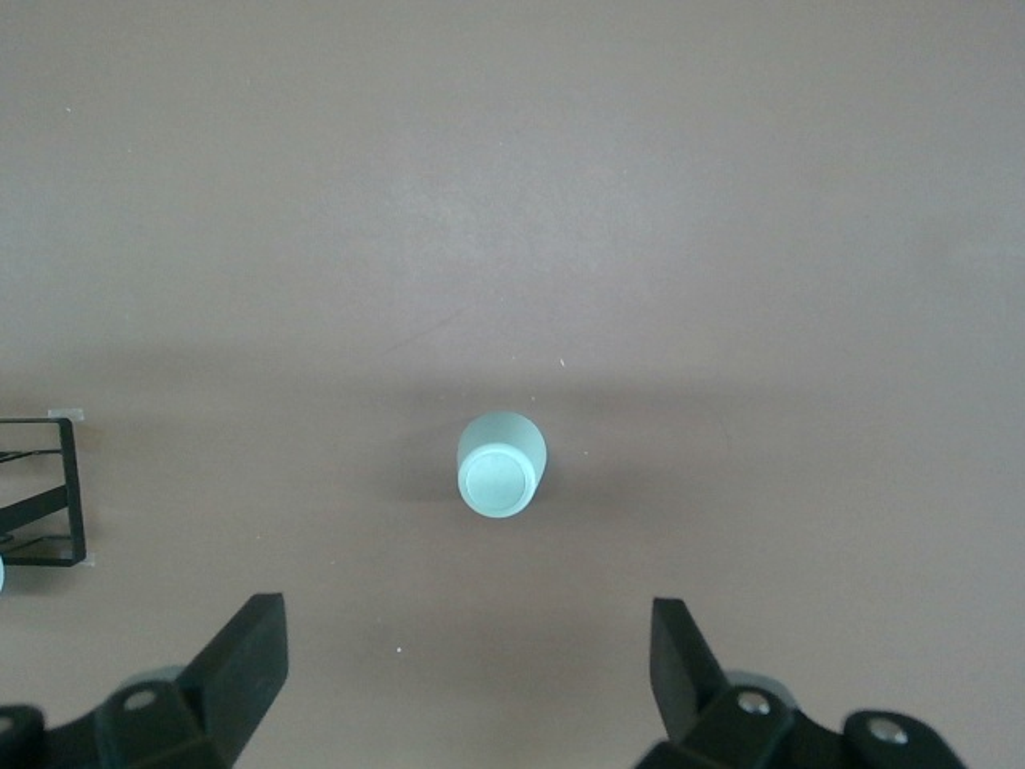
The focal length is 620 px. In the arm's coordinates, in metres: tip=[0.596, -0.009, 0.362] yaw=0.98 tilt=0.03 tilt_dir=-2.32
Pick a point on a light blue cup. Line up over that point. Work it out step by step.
Light blue cup: pixel (503, 455)
Spot straight below the gripper: (513, 409)
Error right in the picture ≈ -0.005 m
Error up in the picture ≈ -0.020 m
Picture right, in the arm's axes = (cos(yaw), sin(yaw)) = (cos(0.98), sin(0.98)) = (0.557, 0.830)
Picture up, in the arm's axes = (-sin(yaw), cos(yaw)) = (-0.830, 0.557)
Move = error right × picture right + error up × picture up = -0.005 × (0.557, 0.830) + (-0.020) × (-0.830, 0.557) = (0.014, -0.015) m
Target = tip + move = (0.596, -0.009) + (0.014, -0.015) = (0.610, -0.024) m
Distance to move = √(0.014² + (-0.015)²) = 0.021 m
Lined up to begin with (within 0.02 m)? 0.021 ≥ 0.02, so no
